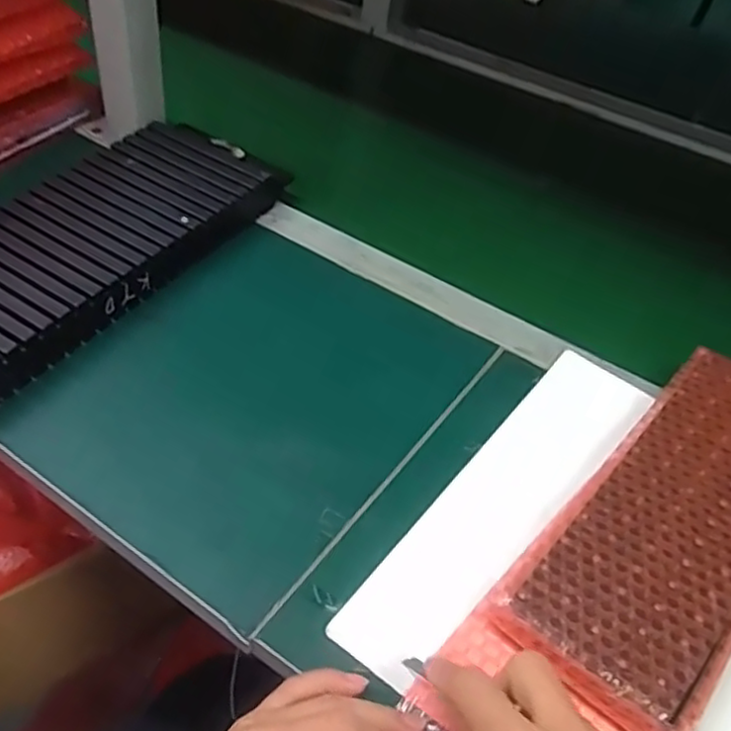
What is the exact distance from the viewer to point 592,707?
0.331 meters

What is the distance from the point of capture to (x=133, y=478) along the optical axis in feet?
1.334

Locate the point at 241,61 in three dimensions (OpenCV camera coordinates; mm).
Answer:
(-161, -368, 897)

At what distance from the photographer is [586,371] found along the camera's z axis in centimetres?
52.1

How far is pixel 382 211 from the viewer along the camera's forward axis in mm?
1070

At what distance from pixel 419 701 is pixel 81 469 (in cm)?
24.3

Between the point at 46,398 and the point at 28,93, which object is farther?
the point at 28,93

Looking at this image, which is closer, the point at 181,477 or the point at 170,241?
the point at 181,477

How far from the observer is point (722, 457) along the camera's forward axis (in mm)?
447

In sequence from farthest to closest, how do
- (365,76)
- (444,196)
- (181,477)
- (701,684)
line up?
(444,196), (365,76), (181,477), (701,684)

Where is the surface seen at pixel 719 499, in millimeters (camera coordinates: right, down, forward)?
(210, 85, 422)

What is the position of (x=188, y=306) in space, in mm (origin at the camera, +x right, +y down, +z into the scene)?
(-137, -42, 510)

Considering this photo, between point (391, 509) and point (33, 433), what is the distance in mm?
233

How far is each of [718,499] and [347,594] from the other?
0.766ft

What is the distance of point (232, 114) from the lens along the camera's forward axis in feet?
3.063

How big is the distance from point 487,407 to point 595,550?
0.134 m

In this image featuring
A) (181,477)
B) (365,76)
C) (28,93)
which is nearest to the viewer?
(181,477)

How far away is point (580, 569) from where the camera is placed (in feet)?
1.210

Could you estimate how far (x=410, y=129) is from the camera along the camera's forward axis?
1.013 m

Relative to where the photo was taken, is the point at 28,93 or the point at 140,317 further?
the point at 28,93

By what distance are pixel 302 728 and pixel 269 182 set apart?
46.1 cm

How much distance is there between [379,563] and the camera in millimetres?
377

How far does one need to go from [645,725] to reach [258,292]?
0.386m
